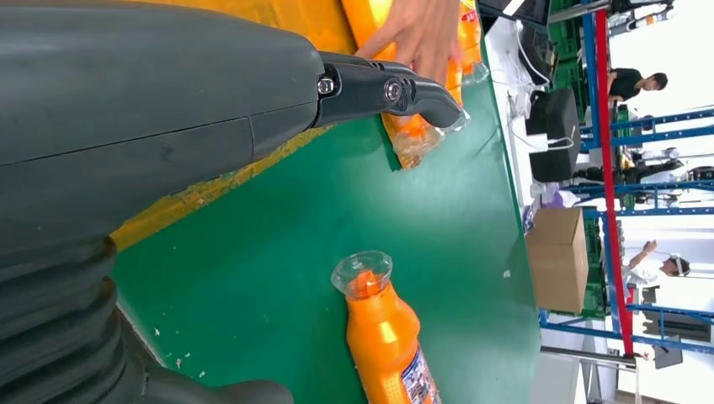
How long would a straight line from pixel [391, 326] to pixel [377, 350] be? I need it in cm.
About 2.7 centimetres.

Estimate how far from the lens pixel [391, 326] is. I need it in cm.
It's roughly 36.4 centimetres from the lens.

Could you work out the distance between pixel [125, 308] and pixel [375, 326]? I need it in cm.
Just about 21.8 centimetres.

